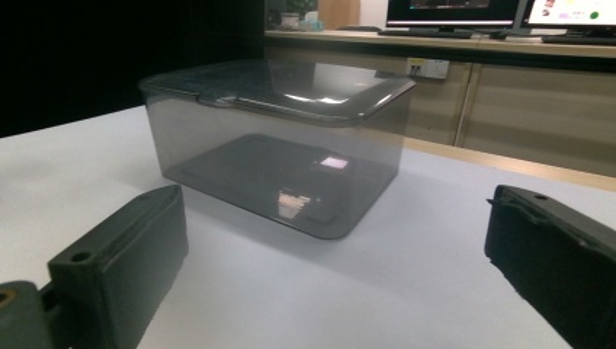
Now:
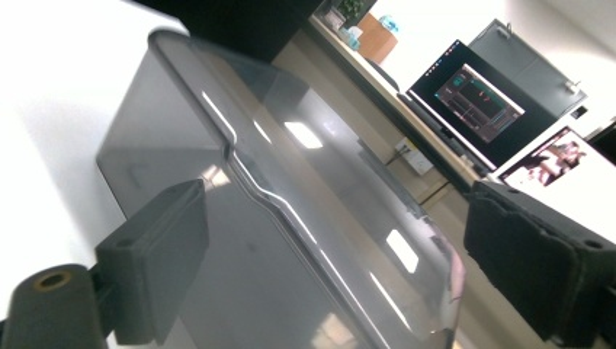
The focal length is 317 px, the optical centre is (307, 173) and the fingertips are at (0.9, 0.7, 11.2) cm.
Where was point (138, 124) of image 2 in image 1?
[166, 139]
